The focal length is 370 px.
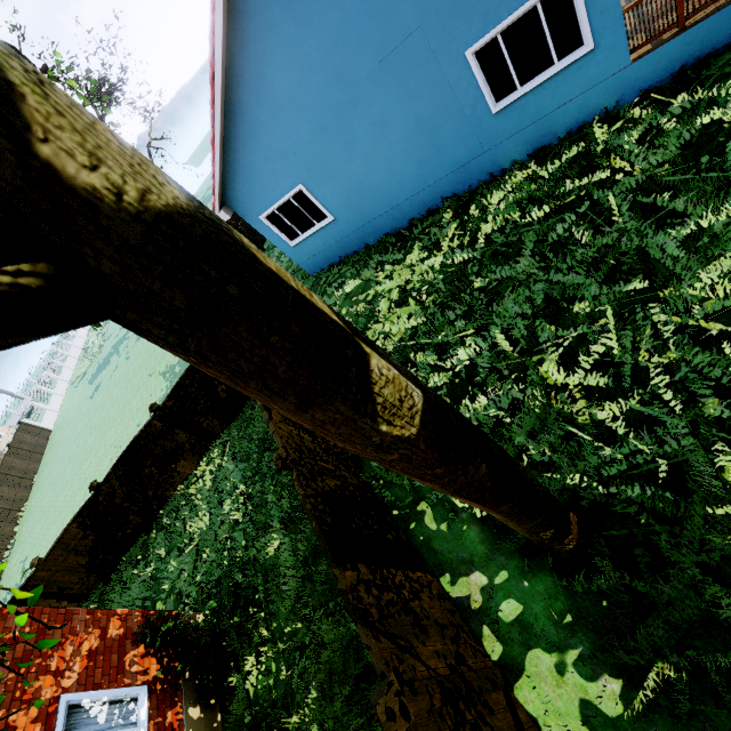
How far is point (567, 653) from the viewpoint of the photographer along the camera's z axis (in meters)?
4.52

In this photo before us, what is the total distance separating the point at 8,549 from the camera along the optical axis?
2392 cm

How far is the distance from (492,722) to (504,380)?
457 centimetres

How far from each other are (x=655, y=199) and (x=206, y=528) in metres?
13.0

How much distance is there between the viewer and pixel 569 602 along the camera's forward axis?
478 cm

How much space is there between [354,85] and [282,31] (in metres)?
1.70

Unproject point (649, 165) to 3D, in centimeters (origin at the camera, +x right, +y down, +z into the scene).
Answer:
(542, -383, 698)

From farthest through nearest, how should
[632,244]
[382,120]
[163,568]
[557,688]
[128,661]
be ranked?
[163,568]
[382,120]
[128,661]
[632,244]
[557,688]

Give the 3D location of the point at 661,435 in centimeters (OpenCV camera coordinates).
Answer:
(379, 90, 467)

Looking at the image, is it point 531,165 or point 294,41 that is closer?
point 294,41

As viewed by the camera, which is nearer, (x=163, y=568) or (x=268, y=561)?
(x=268, y=561)

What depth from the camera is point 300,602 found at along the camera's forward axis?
7.30 metres

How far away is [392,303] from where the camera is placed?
973 cm

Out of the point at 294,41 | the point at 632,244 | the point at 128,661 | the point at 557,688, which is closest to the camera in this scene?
the point at 557,688

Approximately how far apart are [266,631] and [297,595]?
103 centimetres

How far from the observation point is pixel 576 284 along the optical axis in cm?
647

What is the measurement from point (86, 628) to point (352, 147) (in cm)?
1197

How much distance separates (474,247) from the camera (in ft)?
29.4

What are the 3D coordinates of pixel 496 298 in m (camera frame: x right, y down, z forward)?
(2.69, -1.37, 7.51)

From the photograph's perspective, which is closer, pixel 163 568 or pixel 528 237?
pixel 528 237

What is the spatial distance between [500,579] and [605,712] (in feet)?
5.29

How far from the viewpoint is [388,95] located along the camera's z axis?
26.9ft

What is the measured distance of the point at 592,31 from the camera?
6.89 metres
